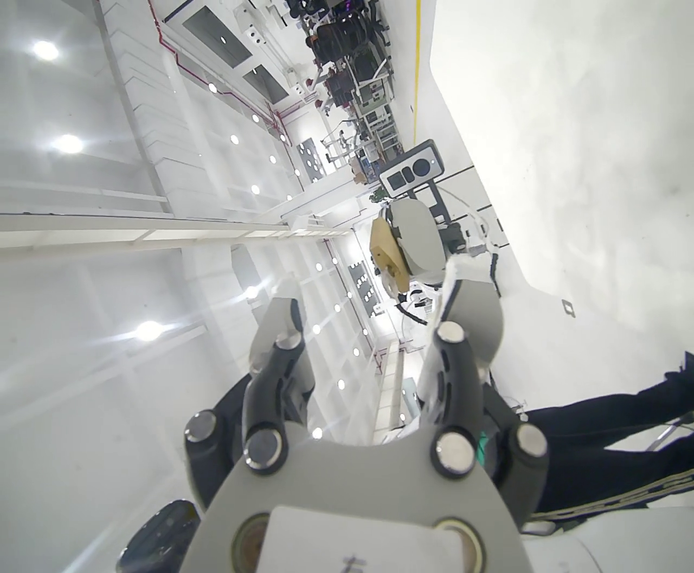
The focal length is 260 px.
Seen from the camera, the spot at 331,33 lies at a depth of 144.9 in.
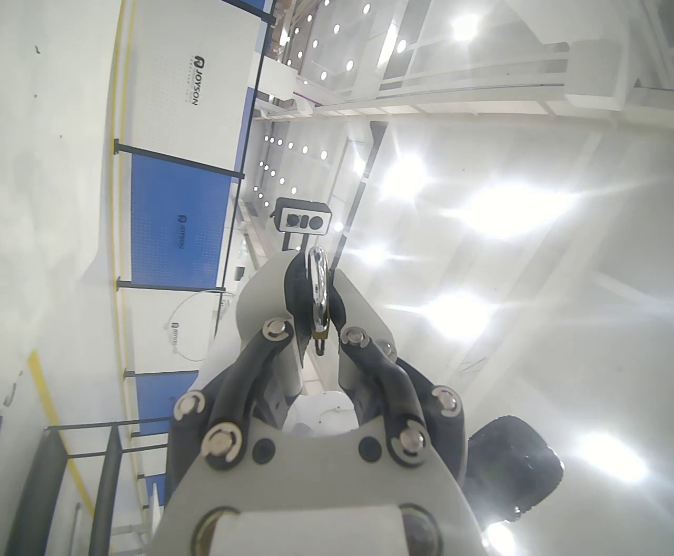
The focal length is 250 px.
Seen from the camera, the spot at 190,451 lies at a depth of 2.4 in.
